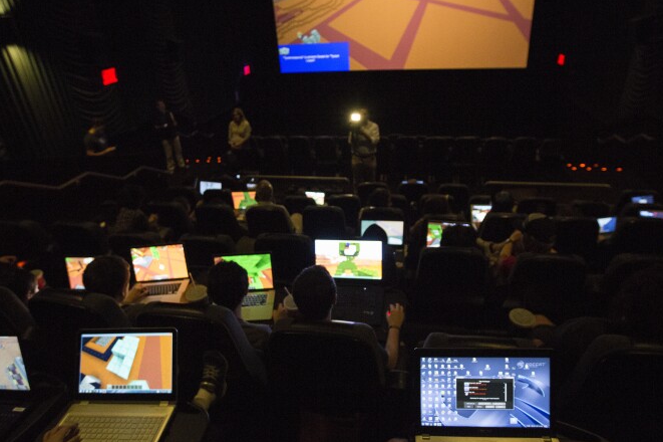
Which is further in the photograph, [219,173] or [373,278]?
[219,173]

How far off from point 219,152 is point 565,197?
7.78m

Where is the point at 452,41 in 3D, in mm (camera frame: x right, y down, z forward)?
(2686, -3959, 8777)

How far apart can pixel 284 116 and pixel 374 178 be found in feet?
13.6

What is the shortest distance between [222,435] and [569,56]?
10550mm

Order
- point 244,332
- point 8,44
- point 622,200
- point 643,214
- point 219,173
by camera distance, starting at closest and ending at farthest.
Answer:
point 244,332
point 643,214
point 622,200
point 8,44
point 219,173

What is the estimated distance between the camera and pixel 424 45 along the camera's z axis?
893 cm

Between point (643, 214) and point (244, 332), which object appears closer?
point (244, 332)

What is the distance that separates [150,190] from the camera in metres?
6.16

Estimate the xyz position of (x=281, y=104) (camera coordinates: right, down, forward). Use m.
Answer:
(-1.34, -3.14, 10.94)

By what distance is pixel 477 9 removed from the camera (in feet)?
27.4

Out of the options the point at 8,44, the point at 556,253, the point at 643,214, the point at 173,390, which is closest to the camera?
the point at 173,390

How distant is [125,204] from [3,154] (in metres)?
3.94

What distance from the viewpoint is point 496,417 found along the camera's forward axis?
5.34 feet

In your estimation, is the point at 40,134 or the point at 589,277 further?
the point at 40,134

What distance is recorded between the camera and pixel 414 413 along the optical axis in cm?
165

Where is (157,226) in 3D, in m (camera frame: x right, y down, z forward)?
(-1.90, 0.05, 4.54)

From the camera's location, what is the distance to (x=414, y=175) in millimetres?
8856

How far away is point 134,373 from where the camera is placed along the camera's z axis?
6.20 ft

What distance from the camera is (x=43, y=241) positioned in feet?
13.6

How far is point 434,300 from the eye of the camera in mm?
3238

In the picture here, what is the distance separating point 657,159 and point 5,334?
975 centimetres

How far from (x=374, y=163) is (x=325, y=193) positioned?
236 cm
